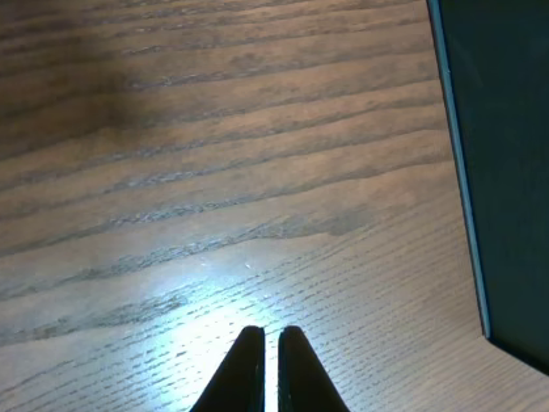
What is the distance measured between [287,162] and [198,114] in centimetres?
3.9

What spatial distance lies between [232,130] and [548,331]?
16.5 centimetres

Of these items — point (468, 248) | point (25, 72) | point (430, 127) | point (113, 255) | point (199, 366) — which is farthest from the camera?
point (468, 248)

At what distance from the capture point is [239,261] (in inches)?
6.52

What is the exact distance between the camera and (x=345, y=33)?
166mm

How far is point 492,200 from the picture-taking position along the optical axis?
0.625 feet

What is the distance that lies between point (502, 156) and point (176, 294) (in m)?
0.143

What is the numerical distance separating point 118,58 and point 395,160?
0.387 feet

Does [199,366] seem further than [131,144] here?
Yes

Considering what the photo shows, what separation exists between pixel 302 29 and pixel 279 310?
4.37 inches

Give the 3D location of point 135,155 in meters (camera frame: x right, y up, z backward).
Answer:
(-0.047, 0.017, -0.143)

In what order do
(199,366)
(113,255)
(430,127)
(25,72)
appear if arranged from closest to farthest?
(25,72), (113,255), (199,366), (430,127)

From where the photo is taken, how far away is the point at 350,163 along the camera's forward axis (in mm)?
178

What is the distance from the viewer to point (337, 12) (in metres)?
0.163

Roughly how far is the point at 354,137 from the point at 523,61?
6.6 cm

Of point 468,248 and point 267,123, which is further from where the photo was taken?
point 468,248

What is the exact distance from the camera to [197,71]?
14.6 cm

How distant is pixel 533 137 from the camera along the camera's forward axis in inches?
6.32

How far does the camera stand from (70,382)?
149mm

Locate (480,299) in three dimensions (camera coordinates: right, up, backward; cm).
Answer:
(10.6, -4.8, -22.1)

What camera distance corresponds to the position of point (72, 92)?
0.132 metres

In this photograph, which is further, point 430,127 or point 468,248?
point 468,248

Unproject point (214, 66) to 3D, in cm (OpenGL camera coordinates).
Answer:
(-2.1, 4.9, -14.8)
